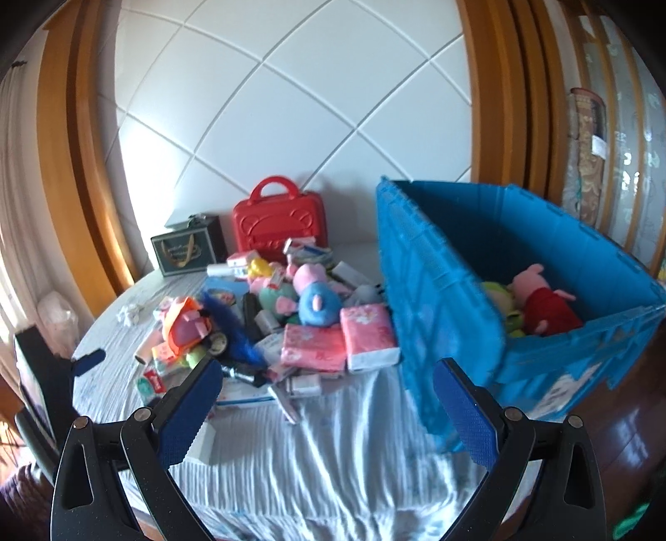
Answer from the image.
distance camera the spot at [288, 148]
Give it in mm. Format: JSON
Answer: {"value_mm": 796}
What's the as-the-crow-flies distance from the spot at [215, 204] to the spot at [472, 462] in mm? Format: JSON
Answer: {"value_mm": 1069}
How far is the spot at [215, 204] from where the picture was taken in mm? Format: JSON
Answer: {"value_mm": 884}
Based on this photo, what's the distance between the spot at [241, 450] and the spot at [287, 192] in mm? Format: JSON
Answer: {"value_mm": 759}
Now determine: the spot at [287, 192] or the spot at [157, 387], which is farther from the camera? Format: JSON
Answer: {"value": "spot at [287, 192]"}
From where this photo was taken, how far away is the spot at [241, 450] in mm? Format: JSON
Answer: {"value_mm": 352}
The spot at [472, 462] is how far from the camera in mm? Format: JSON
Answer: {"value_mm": 286}
